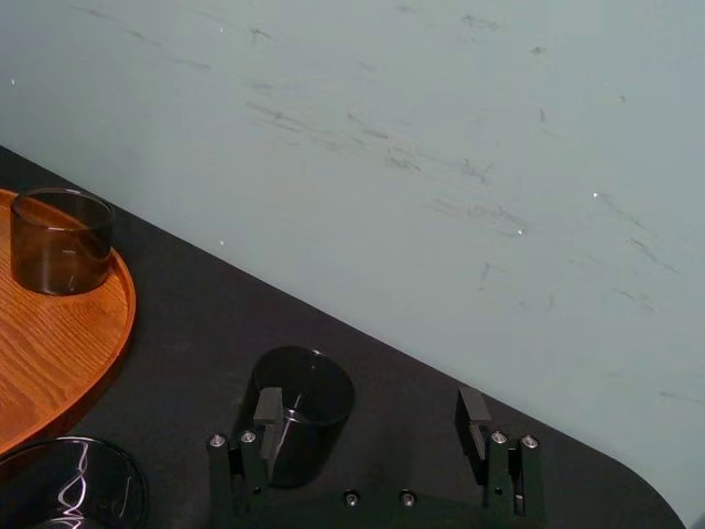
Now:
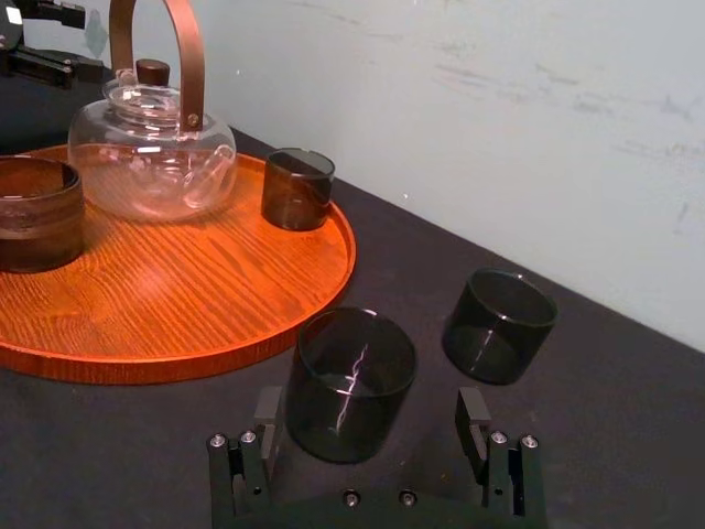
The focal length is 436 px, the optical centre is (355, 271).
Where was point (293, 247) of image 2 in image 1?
[49, 320]
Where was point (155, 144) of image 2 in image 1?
out of view
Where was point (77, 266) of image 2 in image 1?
out of view
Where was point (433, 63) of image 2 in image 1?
[243, 100]
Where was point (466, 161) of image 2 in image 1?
[283, 209]
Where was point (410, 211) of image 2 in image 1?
[227, 259]
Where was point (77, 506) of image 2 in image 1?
out of view
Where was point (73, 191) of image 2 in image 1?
out of view
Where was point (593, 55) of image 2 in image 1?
[400, 112]
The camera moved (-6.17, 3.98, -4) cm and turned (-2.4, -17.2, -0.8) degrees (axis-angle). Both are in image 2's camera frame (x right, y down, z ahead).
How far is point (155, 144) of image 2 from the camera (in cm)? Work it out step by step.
Same point in image 1: out of view, so can't triangulate
Depth ~ 34.5 cm
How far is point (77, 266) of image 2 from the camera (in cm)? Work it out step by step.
Same point in image 1: out of view, so can't triangulate
Depth ~ 31.5 cm
